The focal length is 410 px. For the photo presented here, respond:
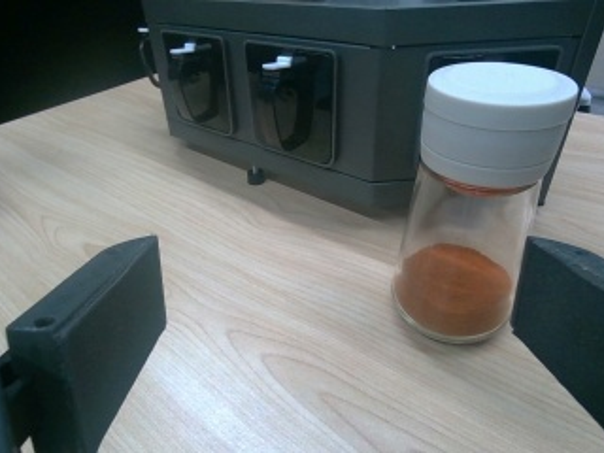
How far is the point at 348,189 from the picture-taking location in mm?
267

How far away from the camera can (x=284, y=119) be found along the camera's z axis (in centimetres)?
25.7

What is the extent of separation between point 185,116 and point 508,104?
0.908 ft

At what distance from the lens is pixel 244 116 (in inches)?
11.83

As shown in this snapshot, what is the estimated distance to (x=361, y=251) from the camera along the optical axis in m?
0.255

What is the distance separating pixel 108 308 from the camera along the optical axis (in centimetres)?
7.3

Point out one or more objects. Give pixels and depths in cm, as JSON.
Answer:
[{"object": "dark rack", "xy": [355, 85], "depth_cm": 22.7}, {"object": "white-capped spice jar", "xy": [480, 201], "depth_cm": 15.1}]

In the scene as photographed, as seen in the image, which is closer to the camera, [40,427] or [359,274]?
[40,427]

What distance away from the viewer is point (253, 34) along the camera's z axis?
0.854 feet

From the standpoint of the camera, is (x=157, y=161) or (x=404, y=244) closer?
(x=404, y=244)

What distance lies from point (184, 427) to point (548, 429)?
146 mm

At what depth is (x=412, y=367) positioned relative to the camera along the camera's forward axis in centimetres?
18.6

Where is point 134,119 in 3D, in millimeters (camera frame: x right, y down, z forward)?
(-189, -121, 464)

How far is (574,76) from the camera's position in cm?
22.1

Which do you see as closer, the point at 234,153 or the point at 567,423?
the point at 567,423

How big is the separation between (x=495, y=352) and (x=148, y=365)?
0.164 meters

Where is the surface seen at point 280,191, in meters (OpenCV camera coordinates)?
(-0.017, -0.027, 0.319)

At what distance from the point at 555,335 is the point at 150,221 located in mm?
266
